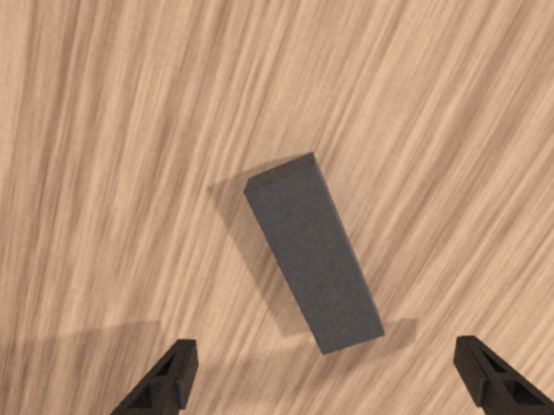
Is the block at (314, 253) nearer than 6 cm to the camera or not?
no

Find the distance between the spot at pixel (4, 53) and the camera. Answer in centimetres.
Somewhere near 13.4 cm.

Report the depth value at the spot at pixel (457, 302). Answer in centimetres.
About 15.7 cm from the camera.

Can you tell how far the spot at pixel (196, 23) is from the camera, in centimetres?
Around 12.8 cm.

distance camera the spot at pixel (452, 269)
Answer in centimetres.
It's about 15.3 cm away.

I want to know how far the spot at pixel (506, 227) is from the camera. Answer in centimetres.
Close to 14.6 cm.

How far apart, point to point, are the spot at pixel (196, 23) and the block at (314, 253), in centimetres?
Best guess: 7.9 cm.

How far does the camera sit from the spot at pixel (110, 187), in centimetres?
Approximately 14.8 cm.

